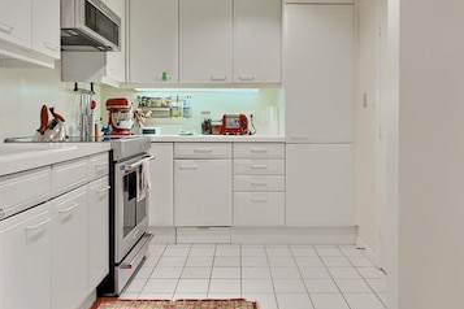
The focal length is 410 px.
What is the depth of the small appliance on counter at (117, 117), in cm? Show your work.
Opposite edges: (117, 97), (121, 136)
Actual size ≈ 31.7 cm
Apparent size = √((121 - 117)² + (136 - 97)²) = 39 px
Depth = focal length × actual size / apparent size = 410 × 31.7 / 39 = 333.3 cm
